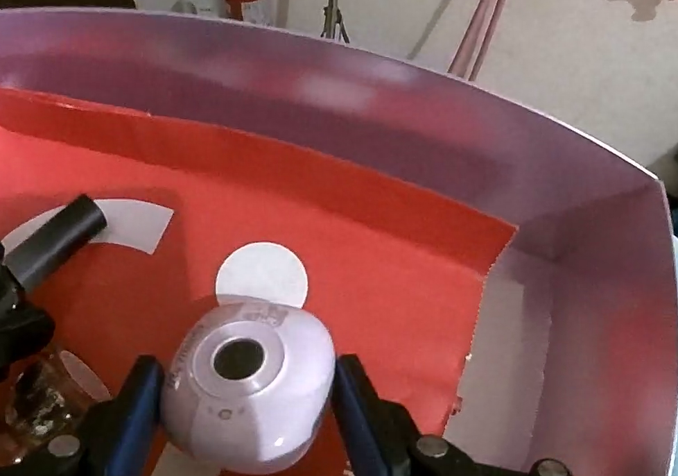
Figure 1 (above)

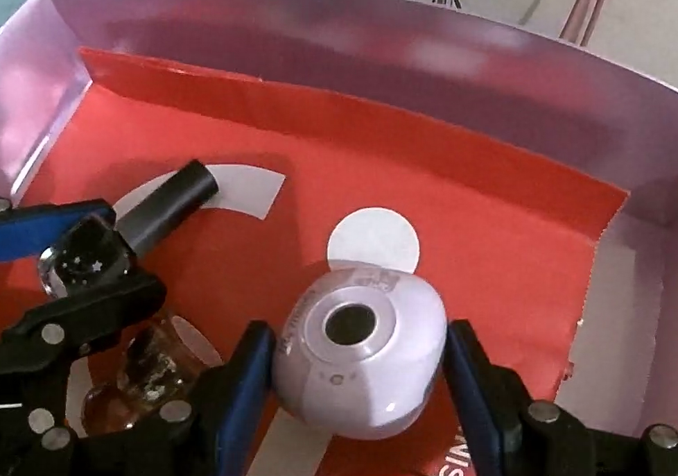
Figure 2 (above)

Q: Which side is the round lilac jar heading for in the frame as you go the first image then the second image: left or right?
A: right
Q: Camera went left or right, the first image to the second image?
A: left
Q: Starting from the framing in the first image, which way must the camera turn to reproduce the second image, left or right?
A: left
